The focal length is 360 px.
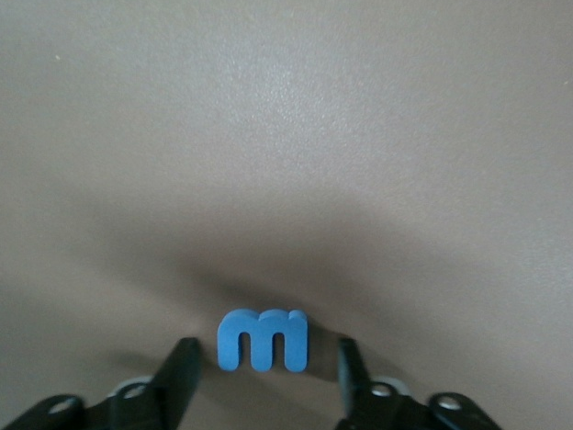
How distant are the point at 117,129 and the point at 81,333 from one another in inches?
3.46

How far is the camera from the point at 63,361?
6.01 inches

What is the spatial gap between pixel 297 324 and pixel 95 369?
91 millimetres

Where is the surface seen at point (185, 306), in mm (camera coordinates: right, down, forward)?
(-43, 39, 150)

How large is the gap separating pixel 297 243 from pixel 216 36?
0.088 m

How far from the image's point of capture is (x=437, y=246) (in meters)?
0.146

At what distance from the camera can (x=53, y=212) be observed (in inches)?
5.77

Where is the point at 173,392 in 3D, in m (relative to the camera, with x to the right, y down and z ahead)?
(-0.040, 0.063, 0.125)

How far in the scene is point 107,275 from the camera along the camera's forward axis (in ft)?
0.489

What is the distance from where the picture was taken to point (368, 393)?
0.110 meters

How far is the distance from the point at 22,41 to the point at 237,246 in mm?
116

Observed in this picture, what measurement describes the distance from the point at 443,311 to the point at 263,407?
0.089 metres

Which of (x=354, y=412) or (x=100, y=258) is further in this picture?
(x=100, y=258)

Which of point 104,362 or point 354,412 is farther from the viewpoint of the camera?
point 104,362

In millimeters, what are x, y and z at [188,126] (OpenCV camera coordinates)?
(-39, -35, 143)

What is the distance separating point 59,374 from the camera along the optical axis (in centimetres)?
15.3

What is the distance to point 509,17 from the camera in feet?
0.451

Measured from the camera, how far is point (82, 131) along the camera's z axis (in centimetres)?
14.3

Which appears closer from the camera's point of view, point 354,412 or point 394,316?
point 354,412

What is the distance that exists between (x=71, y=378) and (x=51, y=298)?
0.119 feet

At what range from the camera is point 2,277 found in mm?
149
